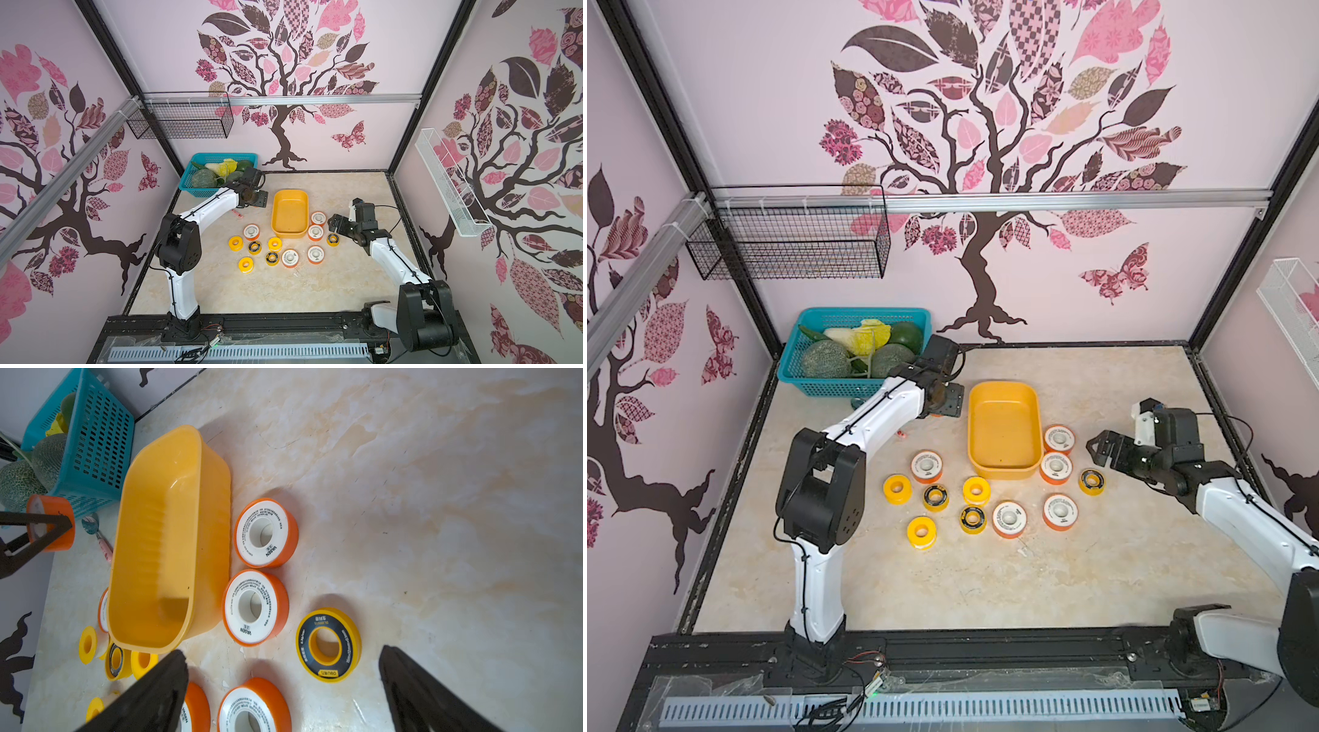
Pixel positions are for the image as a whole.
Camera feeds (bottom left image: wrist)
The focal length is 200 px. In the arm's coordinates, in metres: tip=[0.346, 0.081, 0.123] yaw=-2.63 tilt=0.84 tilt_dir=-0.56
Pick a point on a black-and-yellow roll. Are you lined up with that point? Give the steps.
Black-and-yellow roll: pixel (349, 642)
Spot straight below the gripper: (338, 633)
Offset right in the picture ≈ 0.009 m
Offset up in the picture ≈ -0.005 m
Picture right, in the arm's axes = (cos(yaw), sin(yaw)) = (cos(-2.63), sin(-2.63)) = (-0.872, -0.490)
Picture up, in the arm's axes = (-sin(yaw), cos(yaw)) = (0.490, -0.872)
Move = offset right × picture right + offset up × picture up = 0.009 × (-0.872, -0.490) + (-0.005) × (0.490, -0.872) = (-0.010, 0.000) m
Goal = tip + move = (0.346, 0.081) + (-0.010, 0.000) = (0.336, 0.081) m
Distance to move = √((-0.010)² + 0.000²) = 0.010 m
Lined up (within 0.02 m)? 0.010 < 0.02, so yes
